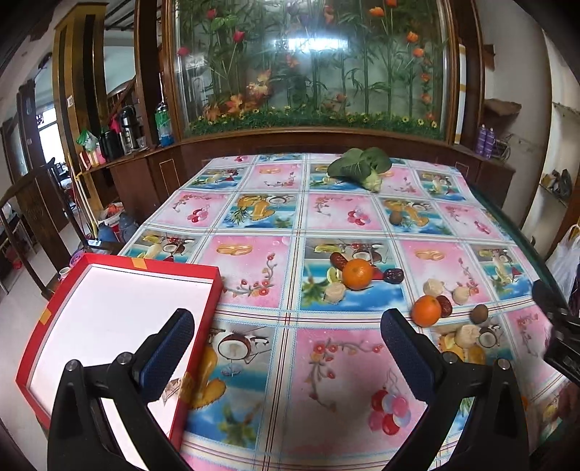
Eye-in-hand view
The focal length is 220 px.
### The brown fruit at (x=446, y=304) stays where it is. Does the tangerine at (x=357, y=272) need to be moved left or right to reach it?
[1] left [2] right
2

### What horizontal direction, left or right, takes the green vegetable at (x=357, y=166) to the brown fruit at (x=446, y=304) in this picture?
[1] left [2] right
2

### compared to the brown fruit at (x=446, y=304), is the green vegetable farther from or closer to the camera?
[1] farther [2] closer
1

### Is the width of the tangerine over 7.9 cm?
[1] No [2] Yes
1

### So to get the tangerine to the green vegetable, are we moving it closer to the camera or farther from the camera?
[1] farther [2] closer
1

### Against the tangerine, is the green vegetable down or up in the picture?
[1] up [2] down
1

